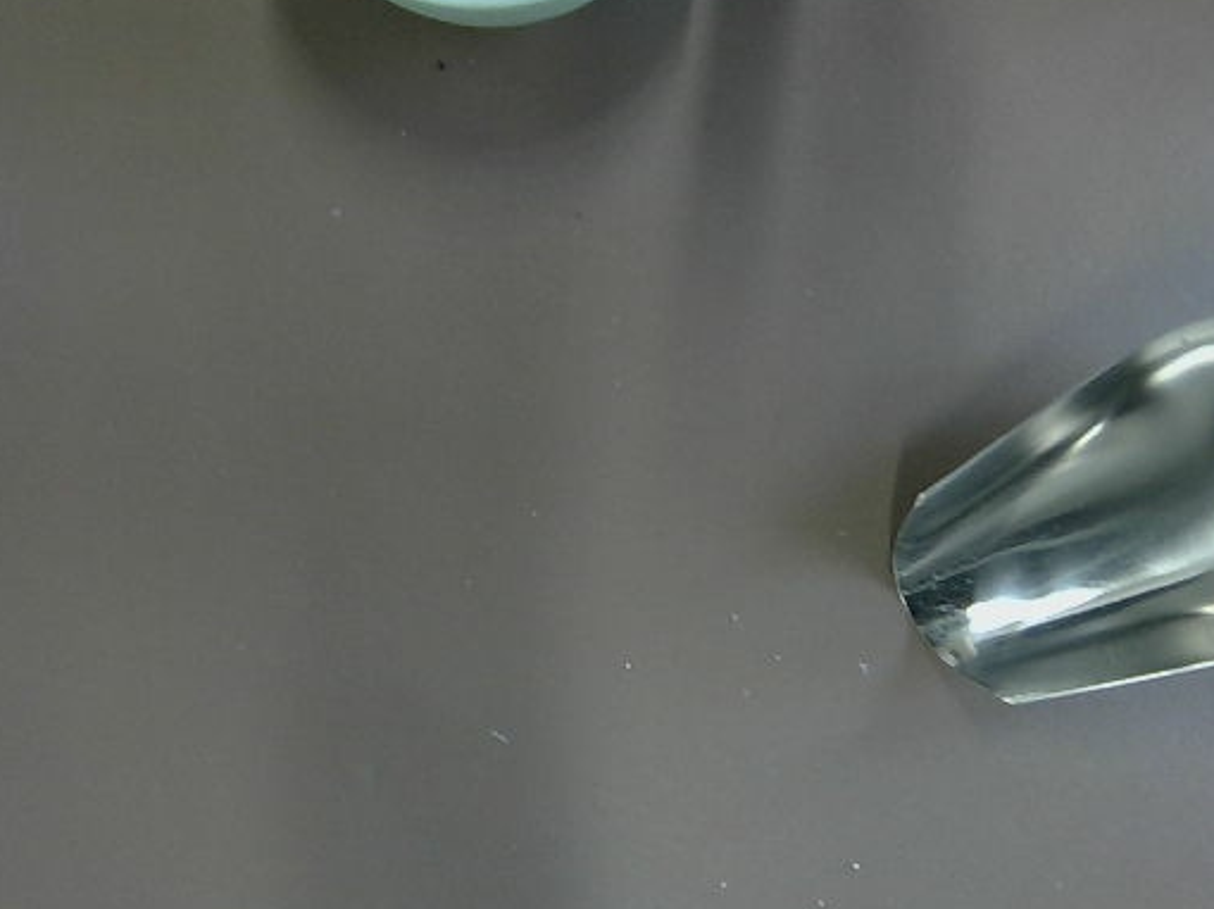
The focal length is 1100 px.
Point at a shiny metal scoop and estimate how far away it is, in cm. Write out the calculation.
Position in the image: (1189, 517)
Edge pixels: (1115, 366), (1194, 668)
Apparent span = √((1194 - 1115)² + (668 - 366)²) = 312 px
True span ≈ 9.6 cm
Depth = focal length · true span / apparent span = 1100 · 9.6 / 312 = 33.8 cm
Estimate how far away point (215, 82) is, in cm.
35.6
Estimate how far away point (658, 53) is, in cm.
35.6
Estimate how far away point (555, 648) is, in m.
0.354
